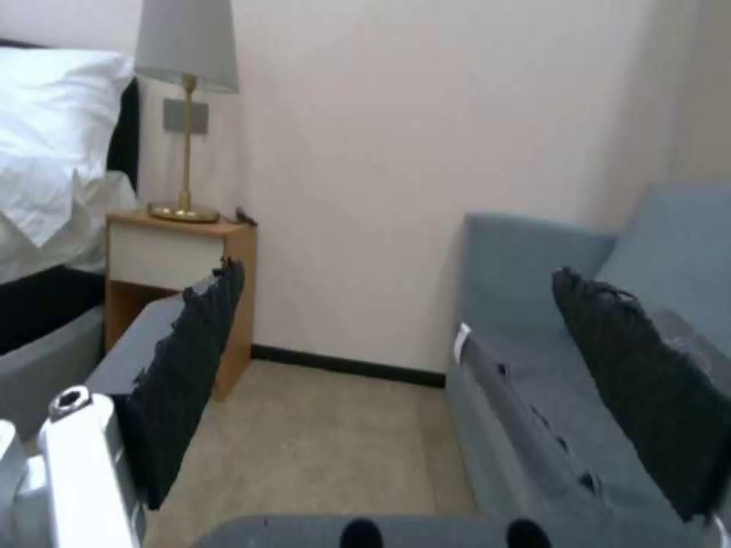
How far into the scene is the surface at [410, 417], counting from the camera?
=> 1.331 meters
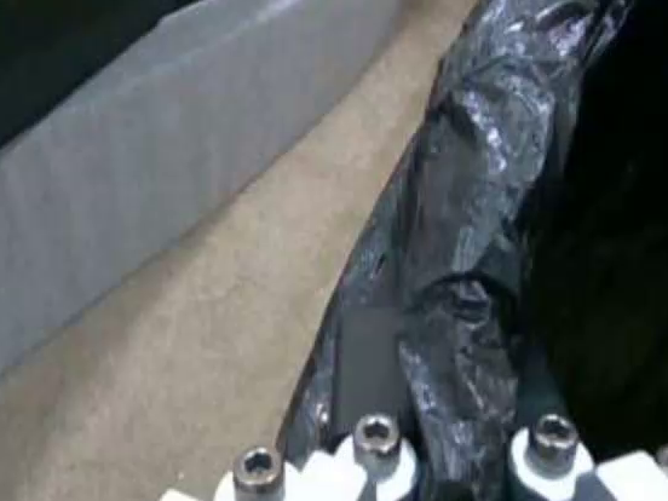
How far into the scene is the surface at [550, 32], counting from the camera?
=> 0.135 meters
